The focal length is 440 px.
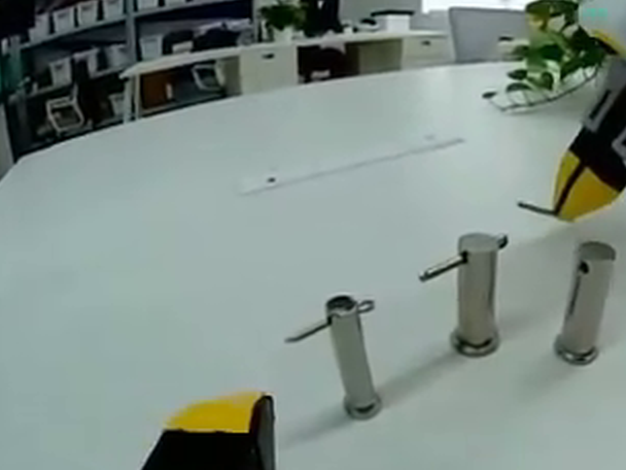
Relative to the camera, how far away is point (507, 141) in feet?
1.682

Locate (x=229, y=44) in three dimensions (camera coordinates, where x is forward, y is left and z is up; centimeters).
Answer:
(343.4, 80.8, 154.7)

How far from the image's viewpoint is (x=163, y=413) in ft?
0.698

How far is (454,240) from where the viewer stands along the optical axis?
320 millimetres

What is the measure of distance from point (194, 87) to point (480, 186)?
4300 millimetres

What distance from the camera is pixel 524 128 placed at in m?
0.557

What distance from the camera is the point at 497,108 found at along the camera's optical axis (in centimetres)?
68.0

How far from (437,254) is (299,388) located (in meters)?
0.149

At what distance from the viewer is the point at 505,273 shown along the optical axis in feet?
0.894

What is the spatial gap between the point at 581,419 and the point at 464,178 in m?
0.303

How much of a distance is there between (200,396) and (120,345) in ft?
0.270

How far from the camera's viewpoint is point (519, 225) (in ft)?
1.065

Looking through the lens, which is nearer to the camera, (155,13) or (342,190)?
(342,190)

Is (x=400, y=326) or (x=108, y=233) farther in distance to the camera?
(x=108, y=233)

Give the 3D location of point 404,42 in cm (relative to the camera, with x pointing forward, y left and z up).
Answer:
(317.7, -65.2, 152.7)

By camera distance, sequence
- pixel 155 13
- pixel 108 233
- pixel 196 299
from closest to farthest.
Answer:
pixel 196 299
pixel 108 233
pixel 155 13

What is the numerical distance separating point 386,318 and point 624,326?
0.473 ft

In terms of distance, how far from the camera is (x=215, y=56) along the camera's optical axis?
2.950m

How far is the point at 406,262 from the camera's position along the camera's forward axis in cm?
30.3

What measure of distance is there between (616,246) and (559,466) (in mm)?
207

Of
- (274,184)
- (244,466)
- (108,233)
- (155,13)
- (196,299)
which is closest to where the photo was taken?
(244,466)

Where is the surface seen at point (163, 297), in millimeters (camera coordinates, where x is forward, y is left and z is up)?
(308, 113, -45)

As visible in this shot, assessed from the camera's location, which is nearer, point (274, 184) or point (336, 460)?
point (336, 460)
